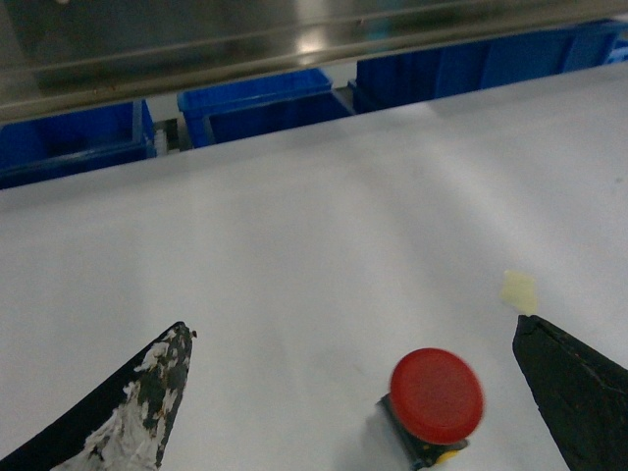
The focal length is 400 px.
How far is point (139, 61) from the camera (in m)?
0.276
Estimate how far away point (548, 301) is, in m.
0.271
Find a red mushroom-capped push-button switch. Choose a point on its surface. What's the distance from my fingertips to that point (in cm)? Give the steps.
Where the fingertips would meet: pixel (359, 335), depth: about 10.0 cm
Red mushroom-capped push-button switch: pixel (437, 395), depth: about 16.0 cm
Forward = object depth - fingertip depth = 16.0 - 10.0 = 6.0 cm
Right of the fingertips: about 3.6 cm
Down from the fingertips: about 3.8 cm
Total distance = sqrt(forward^2 + right^2 + down^2) = sqrt(6.0^2 + 3.6^2 + 3.8^2) = 8.0 cm
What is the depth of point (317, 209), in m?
0.329
